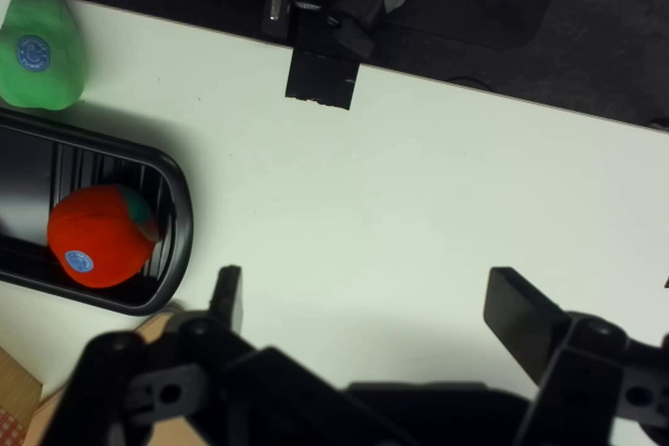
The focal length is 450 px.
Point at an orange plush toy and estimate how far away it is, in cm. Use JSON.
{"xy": [103, 233], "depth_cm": 31.8}
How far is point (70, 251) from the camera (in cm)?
32.3
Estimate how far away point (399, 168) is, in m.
0.351
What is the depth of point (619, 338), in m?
0.111
